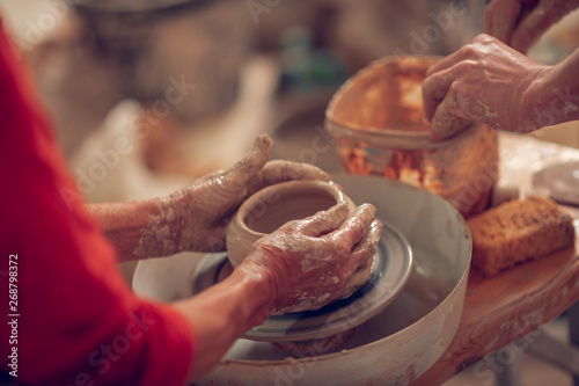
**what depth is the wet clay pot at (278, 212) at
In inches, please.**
38.5 in

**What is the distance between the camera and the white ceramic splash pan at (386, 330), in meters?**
0.911 m

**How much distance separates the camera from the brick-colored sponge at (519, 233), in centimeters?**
100.3 cm

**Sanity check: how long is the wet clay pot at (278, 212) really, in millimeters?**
151 mm

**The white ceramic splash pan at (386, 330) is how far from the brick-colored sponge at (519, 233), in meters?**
0.233 m

